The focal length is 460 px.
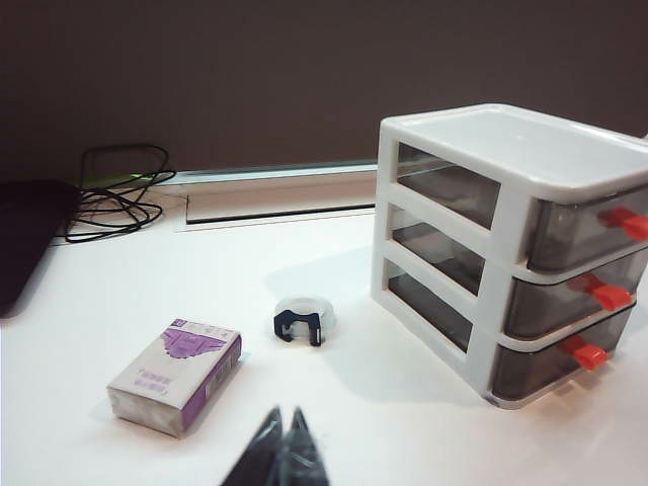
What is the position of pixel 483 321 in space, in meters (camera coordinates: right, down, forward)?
(0.097, 0.050, 0.297)

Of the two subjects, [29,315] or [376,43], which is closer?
[29,315]

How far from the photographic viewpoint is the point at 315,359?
346mm

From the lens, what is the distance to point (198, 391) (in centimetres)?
28.8

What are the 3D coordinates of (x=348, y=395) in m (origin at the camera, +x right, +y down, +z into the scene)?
(0.011, 0.104, 0.316)

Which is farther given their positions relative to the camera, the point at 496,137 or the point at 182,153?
the point at 182,153

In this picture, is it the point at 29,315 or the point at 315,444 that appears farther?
the point at 29,315

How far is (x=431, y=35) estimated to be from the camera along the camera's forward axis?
0.619 meters

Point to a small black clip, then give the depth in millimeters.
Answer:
[299,322], 359 millimeters

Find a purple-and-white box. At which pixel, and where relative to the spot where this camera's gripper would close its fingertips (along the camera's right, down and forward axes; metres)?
(178, 375), offset (-0.088, 0.045, 0.197)

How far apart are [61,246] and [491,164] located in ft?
1.467

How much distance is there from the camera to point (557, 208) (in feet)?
0.794

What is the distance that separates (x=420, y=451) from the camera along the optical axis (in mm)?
278

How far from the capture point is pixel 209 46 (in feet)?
1.846

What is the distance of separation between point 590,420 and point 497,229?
5.72 inches

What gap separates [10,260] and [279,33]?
0.390 m

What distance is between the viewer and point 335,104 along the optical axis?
0.637m

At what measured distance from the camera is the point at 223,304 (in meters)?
0.407

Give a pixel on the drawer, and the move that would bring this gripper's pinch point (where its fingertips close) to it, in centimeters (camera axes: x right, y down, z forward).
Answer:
(506, 243), offset (11.0, -3.8, 17.2)

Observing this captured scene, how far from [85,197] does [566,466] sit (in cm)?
58.9
